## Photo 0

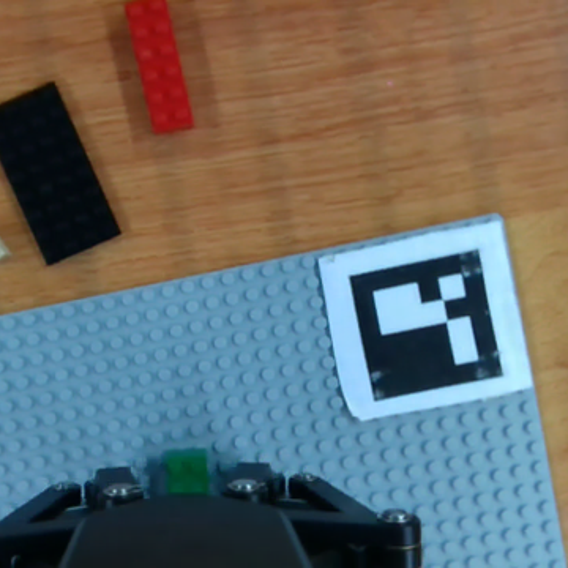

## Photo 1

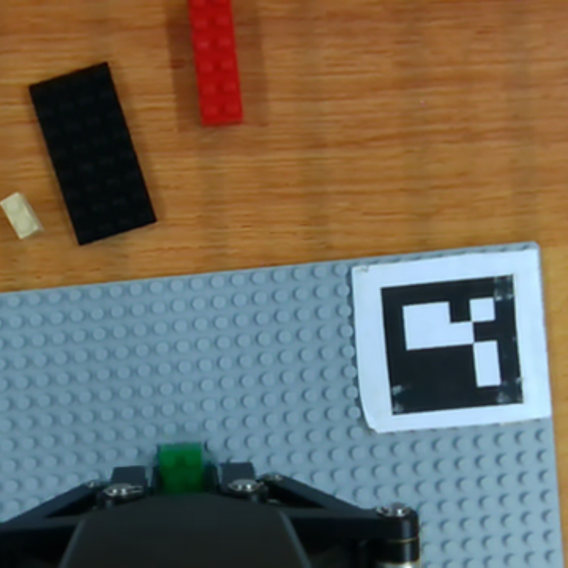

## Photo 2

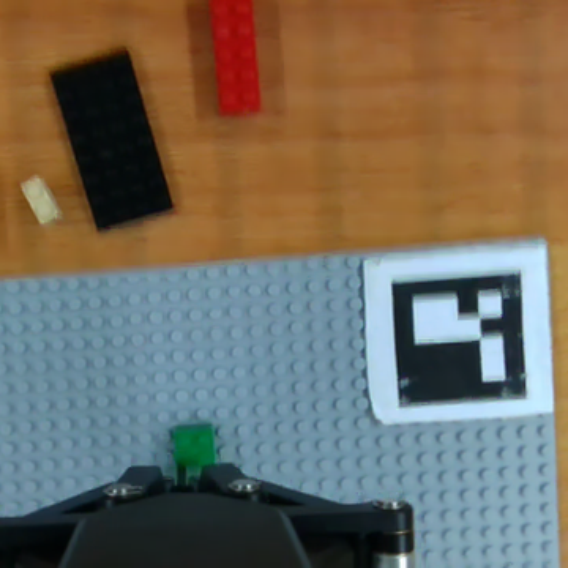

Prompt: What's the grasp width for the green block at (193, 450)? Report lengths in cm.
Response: Approx. 1.7 cm.

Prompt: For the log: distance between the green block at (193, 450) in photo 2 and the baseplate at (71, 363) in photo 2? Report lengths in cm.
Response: Approx. 6.0 cm.

